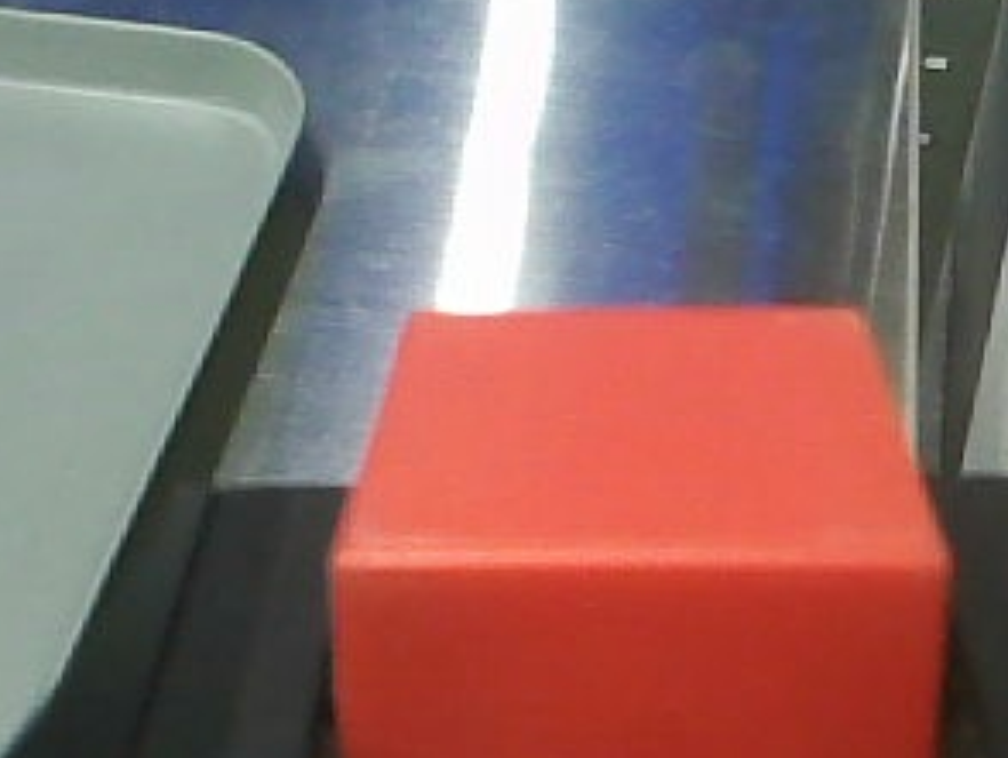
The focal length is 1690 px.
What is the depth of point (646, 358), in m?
0.103
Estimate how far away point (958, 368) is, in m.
1.045
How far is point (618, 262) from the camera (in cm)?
38.5
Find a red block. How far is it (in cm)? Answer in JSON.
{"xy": [642, 571], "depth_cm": 8.5}
